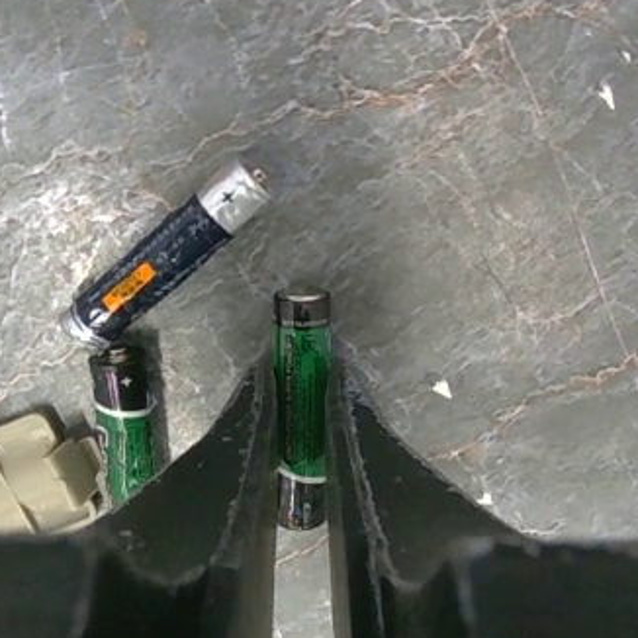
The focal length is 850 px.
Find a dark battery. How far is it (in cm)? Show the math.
Location: (198, 227)
Endpoints: (77, 335), (260, 173)
Apparent span = √((260 − 77)² + (335 − 173)²) = 244 px
True span ≈ 4.1 cm
Distance = focal length × true span ÷ apparent span = 850 × 4.1 ÷ 244 = 14.3 cm
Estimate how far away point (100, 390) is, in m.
0.14
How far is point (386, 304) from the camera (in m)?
0.15
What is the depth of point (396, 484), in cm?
9.2
